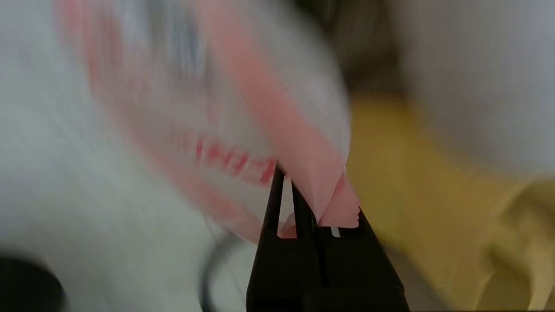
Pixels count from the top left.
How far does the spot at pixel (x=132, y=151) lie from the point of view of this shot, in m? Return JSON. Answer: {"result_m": 0.424}
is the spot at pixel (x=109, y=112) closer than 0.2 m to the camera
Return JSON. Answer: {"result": false}
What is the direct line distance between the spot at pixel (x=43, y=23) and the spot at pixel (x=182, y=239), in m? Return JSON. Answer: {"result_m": 0.352}
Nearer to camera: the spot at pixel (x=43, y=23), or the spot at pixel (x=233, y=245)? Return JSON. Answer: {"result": "spot at pixel (x=43, y=23)"}
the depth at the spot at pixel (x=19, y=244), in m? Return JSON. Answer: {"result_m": 0.404}
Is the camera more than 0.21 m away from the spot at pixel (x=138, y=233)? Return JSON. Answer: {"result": true}
